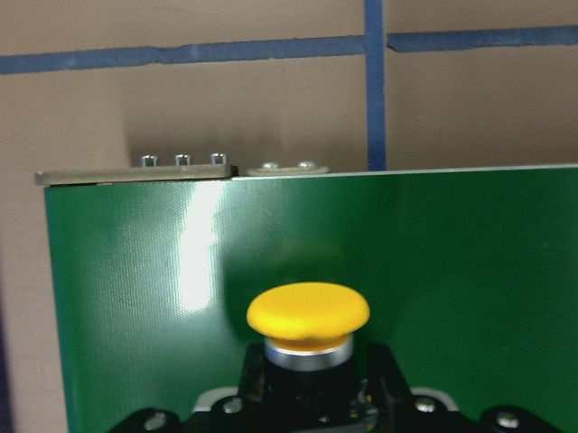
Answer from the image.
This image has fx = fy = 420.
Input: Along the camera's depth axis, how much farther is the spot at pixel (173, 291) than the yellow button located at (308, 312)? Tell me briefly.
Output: 2.8 cm, approximately.
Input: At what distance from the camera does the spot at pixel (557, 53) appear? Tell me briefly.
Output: 22.5 cm.
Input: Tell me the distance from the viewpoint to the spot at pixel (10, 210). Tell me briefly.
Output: It's 24.0 cm away.
